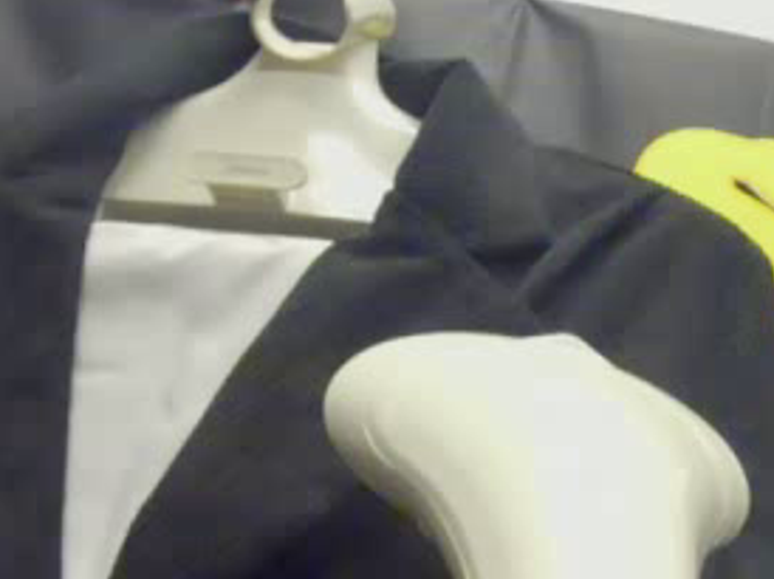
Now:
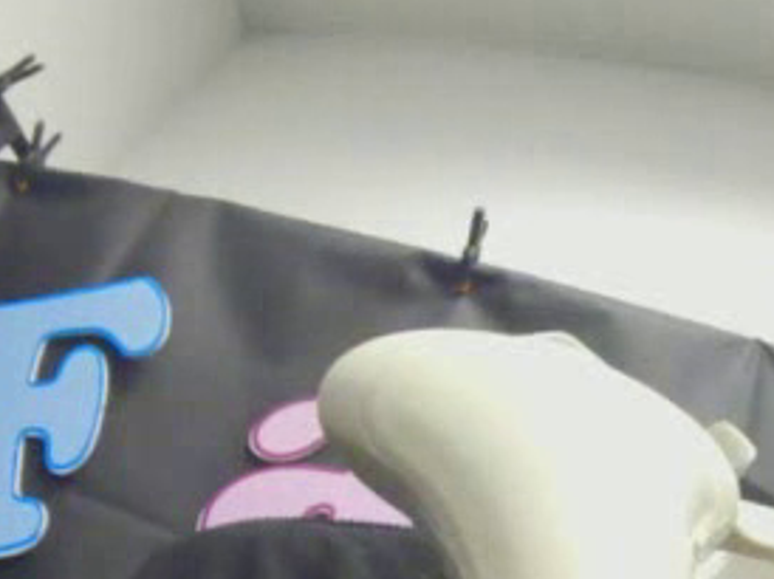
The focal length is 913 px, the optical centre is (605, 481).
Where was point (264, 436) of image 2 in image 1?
hidden
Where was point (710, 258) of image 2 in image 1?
out of view
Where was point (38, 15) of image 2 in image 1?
out of view
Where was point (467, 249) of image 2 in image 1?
out of view
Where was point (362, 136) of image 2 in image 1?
out of view
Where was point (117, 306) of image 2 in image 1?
out of view
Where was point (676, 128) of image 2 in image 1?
out of view
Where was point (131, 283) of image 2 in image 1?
out of view
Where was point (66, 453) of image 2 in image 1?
out of view
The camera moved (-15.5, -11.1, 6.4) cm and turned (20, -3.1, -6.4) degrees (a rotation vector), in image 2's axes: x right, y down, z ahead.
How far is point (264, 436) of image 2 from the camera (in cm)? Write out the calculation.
In image 1: hidden, so can't triangulate
Depth by eye: about 76.7 cm
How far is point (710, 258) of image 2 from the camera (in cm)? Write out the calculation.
In image 1: out of view, so can't triangulate
Depth by eye: about 152.2 cm
